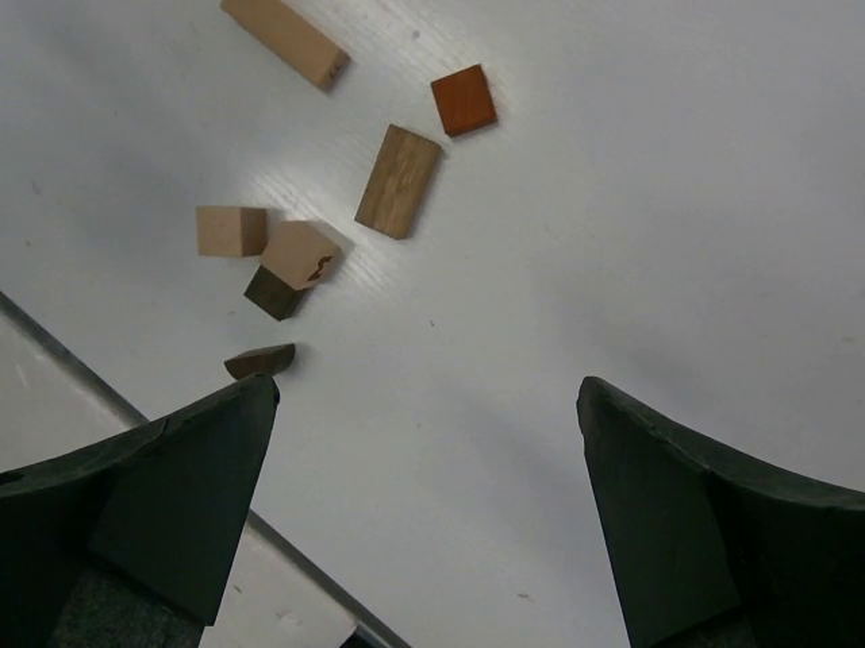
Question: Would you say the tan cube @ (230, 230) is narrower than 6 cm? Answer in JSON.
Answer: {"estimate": true}

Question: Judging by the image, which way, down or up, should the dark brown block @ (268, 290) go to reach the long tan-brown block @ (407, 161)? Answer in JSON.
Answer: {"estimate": "up"}

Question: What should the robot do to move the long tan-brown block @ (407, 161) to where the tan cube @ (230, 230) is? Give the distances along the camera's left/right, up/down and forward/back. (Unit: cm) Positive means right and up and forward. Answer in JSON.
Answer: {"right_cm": -10.5, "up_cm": -3.7, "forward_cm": 1.2}

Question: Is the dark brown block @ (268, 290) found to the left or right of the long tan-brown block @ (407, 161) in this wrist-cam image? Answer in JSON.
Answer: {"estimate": "left"}

